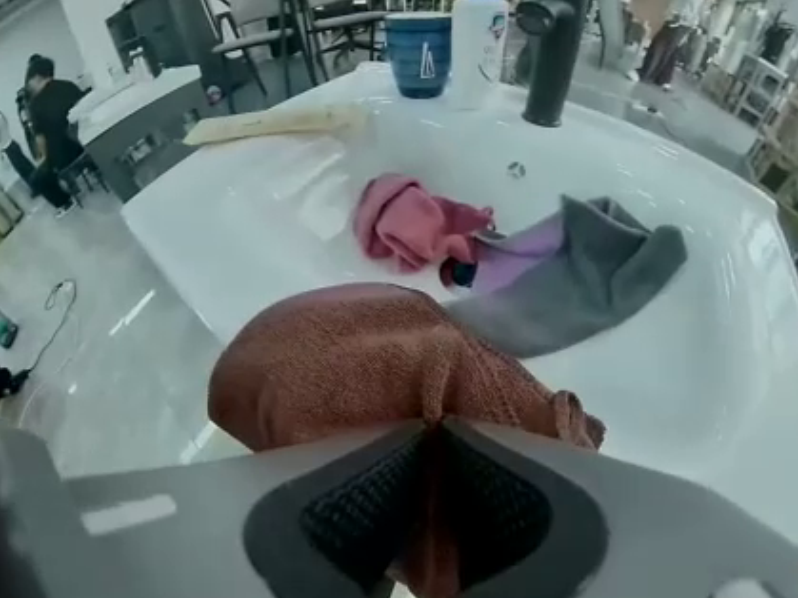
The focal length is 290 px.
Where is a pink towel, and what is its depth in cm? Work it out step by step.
Location: (406, 225)
Edges: (359, 206), (472, 250)
Size in the image = √((472 - 359)² + (250 - 206)²) = 121 px
Actual size ≈ 12.1 cm
Distance from the camera = focal length · actual size / size in the image = 290 · 12.1 / 121 = 29.0 cm
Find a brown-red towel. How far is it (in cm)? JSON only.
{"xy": [406, 374], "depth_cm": 10.1}
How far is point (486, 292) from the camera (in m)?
0.276
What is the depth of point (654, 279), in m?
0.217
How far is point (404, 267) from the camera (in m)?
0.282
